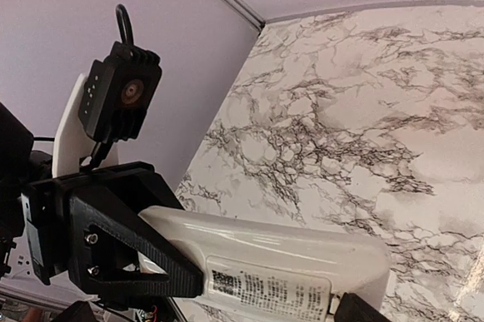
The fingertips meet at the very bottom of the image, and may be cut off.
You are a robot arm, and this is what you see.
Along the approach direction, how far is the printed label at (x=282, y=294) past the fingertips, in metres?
approx. 0.013m
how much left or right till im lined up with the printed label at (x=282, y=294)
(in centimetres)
2.7cm right
